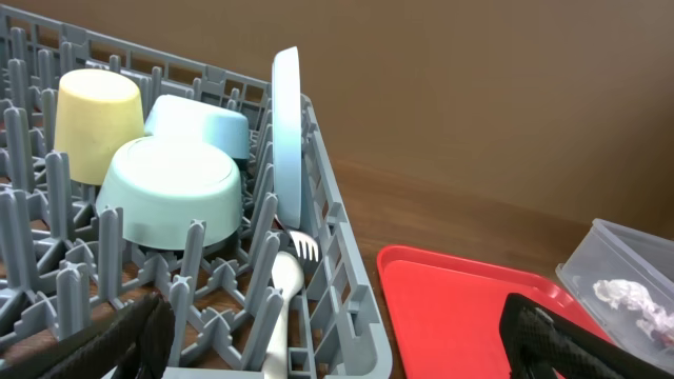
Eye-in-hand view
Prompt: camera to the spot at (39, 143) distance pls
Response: Roughly 34.8 cm from the viewpoint.

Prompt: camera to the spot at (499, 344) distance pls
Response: Roughly 36.2 cm from the viewpoint.

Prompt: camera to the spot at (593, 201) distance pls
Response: Roughly 75.7 cm from the viewpoint.

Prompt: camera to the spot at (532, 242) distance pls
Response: Roughly 60.9 cm from the viewpoint.

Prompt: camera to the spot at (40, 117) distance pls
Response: Roughly 38.1 cm from the viewpoint.

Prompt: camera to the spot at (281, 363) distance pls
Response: Roughly 23.0 cm from the viewpoint.

